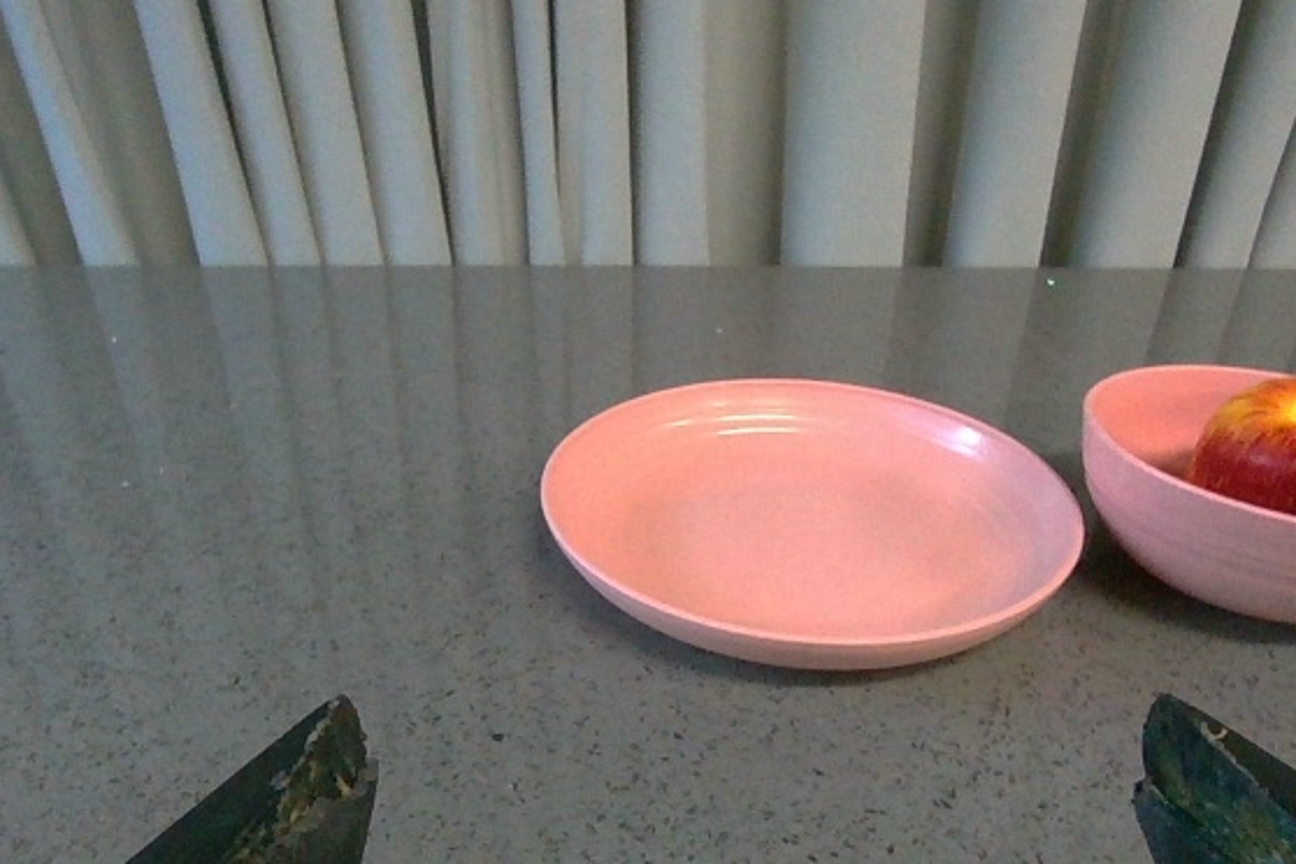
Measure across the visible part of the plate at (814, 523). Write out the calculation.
Physical size ≈ 18.2 cm
Opposite edges: (549, 524), (1083, 524)
Apparent size = 1083 − 549 = 534 px
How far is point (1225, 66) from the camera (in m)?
0.653
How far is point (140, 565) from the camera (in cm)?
34.2
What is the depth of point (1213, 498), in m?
0.270
